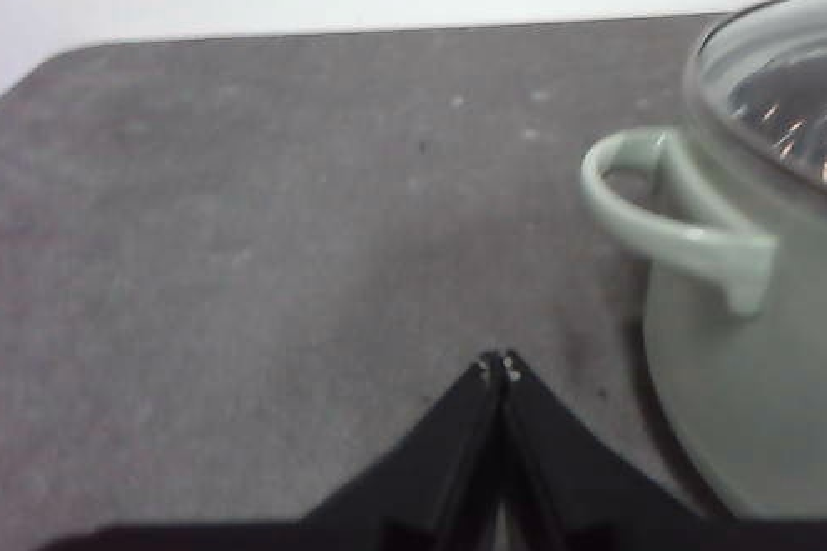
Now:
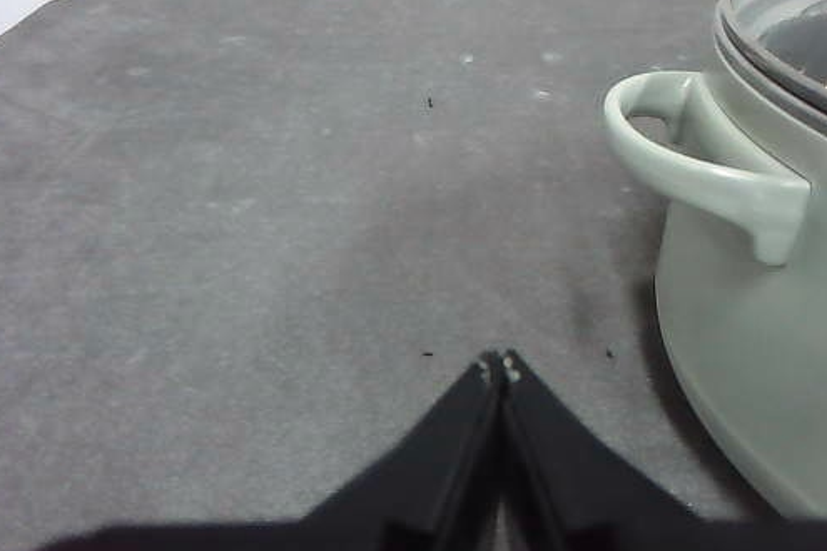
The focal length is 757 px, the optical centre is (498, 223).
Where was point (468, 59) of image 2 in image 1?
[459, 101]
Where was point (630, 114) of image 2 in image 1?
[608, 171]
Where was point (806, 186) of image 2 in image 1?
[772, 242]
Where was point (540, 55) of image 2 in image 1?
[529, 95]
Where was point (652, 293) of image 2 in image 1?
[641, 332]
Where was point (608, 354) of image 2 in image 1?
[601, 394]
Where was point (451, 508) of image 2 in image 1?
on the gripper
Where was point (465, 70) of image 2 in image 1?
[455, 113]
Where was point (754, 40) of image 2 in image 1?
[722, 99]
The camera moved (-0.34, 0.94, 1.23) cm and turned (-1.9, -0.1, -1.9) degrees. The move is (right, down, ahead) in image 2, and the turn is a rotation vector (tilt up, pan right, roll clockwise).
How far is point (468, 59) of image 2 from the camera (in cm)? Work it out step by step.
Match in image 1: (459, 101)
Lens distortion: small
Corrected for the turn = (459, 101) rotated by (1.9, 0.1, 1.9) degrees = (465, 74)
Parallax in y = 74 - 59 = 15 px
Pixels from centre = 74 - 223 = -149 px
Depth = (focal length × move down - pixels from centre × move ahead) / parallax = (757 × 0.94 - (-149) × 1.23) / 15 = (711.58 - (-183.27)) / 15 = 894.85 / 15 = 59.7 cm
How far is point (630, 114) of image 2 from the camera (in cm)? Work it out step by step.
Match in image 1: (608, 171)
Lens distortion: small
Corrected for the turn = (608, 171) rotated by (1.9, 0.1, 1.9) degrees = (612, 149)
Parallax in y = 149 - 114 = 35 px
Pixels from centre = 149 - 223 = -74 px
Depth = (focal length × move down - pixels from centre × move ahead) / parallax = (757 × 0.94 - (-74) × 1.23) / 35 = (711.58 - (-91.02)) / 35 = 802.6 / 35 = 22.9 cm
